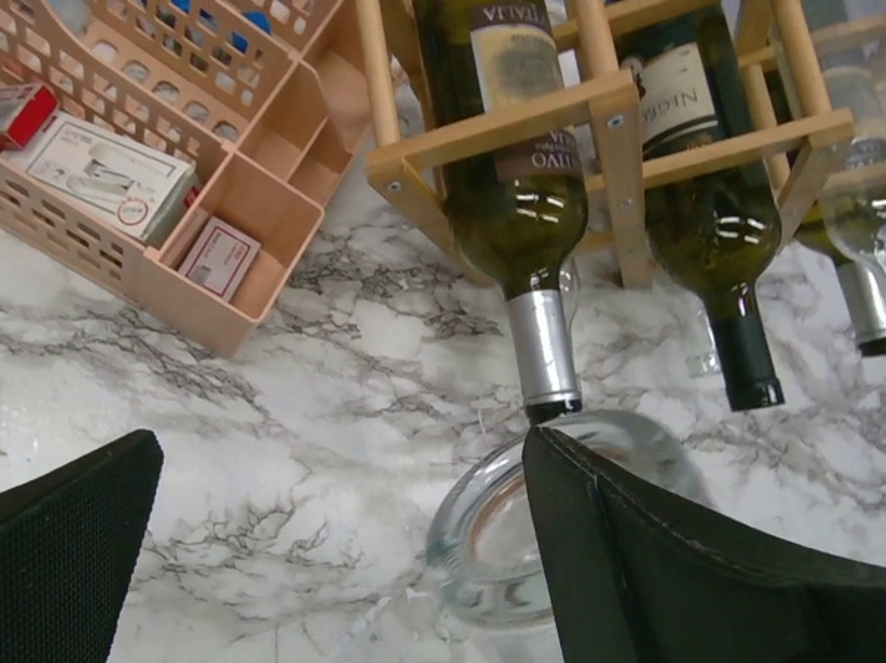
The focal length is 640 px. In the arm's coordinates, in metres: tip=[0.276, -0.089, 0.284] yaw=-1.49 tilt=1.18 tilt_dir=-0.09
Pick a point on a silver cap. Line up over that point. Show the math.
Silver cap: at (537, 317)
Where the gripper would land: (186, 503)
Error right in the picture: about 0.144 m
Error up in the picture: about 0.087 m
Picture right, in the arm's axes = (cos(yaw), sin(yaw)) = (cos(-1.49), sin(-1.49)) = (0.081, -0.997)
Picture up, in the arm's axes = (-sin(yaw), cos(yaw)) = (0.997, 0.081)
Move = error right * picture right + error up * picture up = 0.144 * (0.081, -0.997) + 0.087 * (0.997, 0.081) = (0.098, -0.137) m
New position = tip + move = (0.276, -0.089) + (0.098, -0.137) = (0.374, -0.226) m
Distance to move = sqrt(0.098^2 + (-0.137)^2) = 0.168 m
Lined up to begin with (within 0.02 m)? 0.168 >= 0.02, so no
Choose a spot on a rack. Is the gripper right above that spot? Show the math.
Rack: at (597, 103)
Where the gripper would land: (186, 503)
Error right in the picture: about 0.129 m
Error up in the picture: about 0.158 m
Picture right, in the arm's axes = (cos(yaw), sin(yaw)) = (cos(-1.49), sin(-1.49)) = (0.081, -0.997)
Picture up, in the arm's axes = (-sin(yaw), cos(yaw)) = (0.997, 0.081)
Move = error right * picture right + error up * picture up = 0.129 * (0.081, -0.997) + 0.158 * (0.997, 0.081) = (0.168, -0.116) m
New position = tip + move = (0.276, -0.089) + (0.168, -0.116) = (0.444, -0.205) m
Distance to move = sqrt(0.168^2 + (-0.116)^2) = 0.204 m
Lined up (within 0.02 m)? 0.204 >= 0.02, so no
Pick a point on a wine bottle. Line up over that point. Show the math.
Wine bottle: at (515, 205)
Where the gripper would land: (186, 503)
Error right in the picture: about 0.126 m
Error up in the picture: about 0.139 m
Picture right, in the arm's axes = (cos(yaw), sin(yaw)) = (cos(-1.49), sin(-1.49)) = (0.081, -0.997)
Picture up, in the arm's axes = (-sin(yaw), cos(yaw)) = (0.997, 0.081)
Move = error right * picture right + error up * picture up = 0.126 * (0.081, -0.997) + 0.139 * (0.997, 0.081) = (0.149, -0.114) m
New position = tip + move = (0.276, -0.089) + (0.149, -0.114) = (0.425, -0.203) m
Distance to move = sqrt(0.149^2 + (-0.114)^2) = 0.188 m
Lined up to begin with (within 0.02 m)? 0.188 >= 0.02, so no
